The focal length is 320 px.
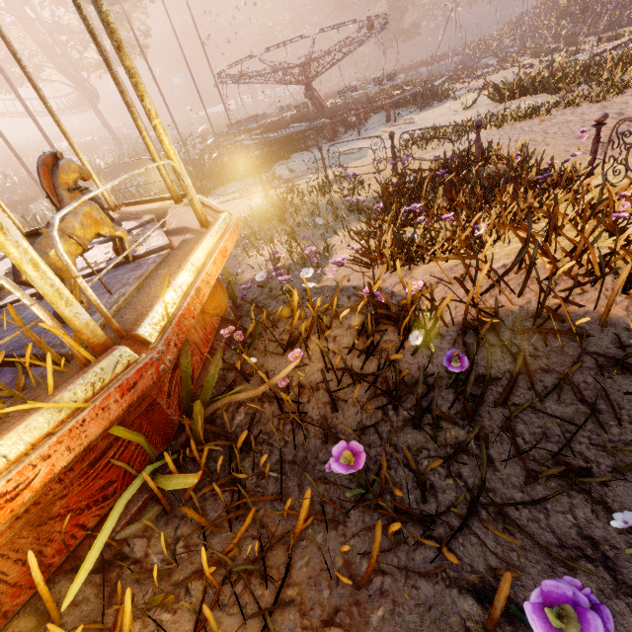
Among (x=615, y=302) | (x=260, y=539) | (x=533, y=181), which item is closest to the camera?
(x=260, y=539)

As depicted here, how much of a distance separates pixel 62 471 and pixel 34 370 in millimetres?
827

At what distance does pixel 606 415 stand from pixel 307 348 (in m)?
2.08

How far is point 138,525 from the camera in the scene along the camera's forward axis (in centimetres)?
170

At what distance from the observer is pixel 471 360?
6.53 ft

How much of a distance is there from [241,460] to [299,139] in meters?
21.2

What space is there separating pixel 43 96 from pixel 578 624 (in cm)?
749

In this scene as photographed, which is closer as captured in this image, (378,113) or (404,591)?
(404,591)

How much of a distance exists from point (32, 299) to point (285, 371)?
1.46m

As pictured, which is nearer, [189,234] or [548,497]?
[548,497]

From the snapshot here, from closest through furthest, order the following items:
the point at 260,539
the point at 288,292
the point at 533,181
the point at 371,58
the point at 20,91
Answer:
the point at 260,539 < the point at 288,292 < the point at 533,181 < the point at 371,58 < the point at 20,91

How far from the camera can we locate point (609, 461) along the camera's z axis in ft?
4.97

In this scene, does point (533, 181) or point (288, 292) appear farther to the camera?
point (533, 181)

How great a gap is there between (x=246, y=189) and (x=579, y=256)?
29.2ft

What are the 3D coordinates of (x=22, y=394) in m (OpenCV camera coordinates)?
(-1.60, 0.43, 1.72)

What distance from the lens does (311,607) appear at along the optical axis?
57.7 inches

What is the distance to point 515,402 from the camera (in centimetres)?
188

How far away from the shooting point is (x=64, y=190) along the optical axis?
2250 mm

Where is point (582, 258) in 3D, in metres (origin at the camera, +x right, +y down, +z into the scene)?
(1.99, -0.43, 2.36)

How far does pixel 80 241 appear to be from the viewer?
225cm

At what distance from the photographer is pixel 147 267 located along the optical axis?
9.63 feet

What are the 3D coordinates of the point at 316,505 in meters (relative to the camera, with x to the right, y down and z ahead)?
(0.00, 1.09, 1.82)

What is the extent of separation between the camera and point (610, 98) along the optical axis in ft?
26.5
